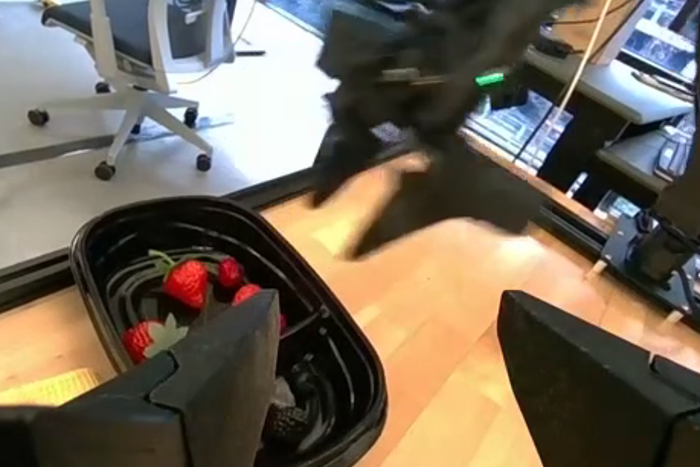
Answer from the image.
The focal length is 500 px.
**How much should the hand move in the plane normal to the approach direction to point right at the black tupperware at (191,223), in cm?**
left: 12.6 and down: 7.5

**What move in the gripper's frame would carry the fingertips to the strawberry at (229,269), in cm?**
left: 9.6, down: 10.9 and forward: 26.0

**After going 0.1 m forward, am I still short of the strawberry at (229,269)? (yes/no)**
yes

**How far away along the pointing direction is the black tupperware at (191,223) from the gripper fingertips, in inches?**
10.7

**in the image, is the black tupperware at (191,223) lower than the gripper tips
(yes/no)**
no

